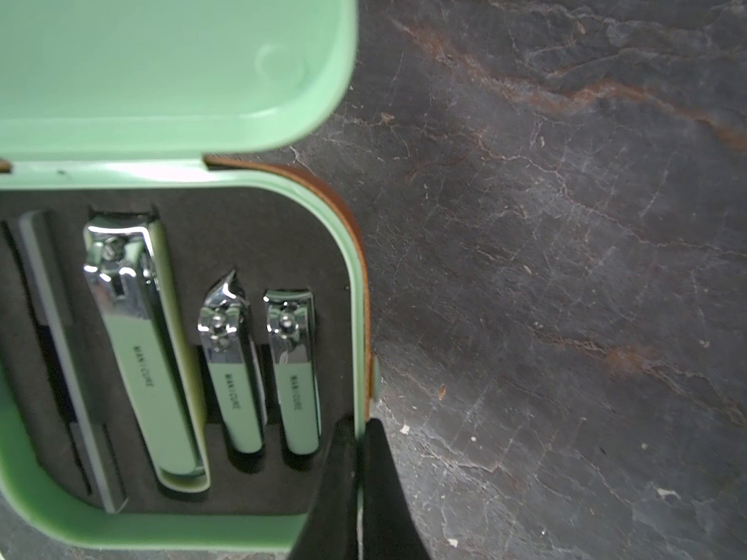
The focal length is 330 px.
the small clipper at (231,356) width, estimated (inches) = 0.5
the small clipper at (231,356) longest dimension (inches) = 2.0
